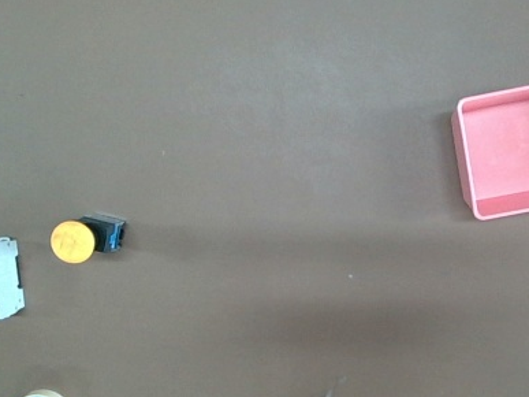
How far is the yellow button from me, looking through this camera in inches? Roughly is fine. approx. 19 inches
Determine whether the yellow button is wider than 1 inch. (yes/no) yes
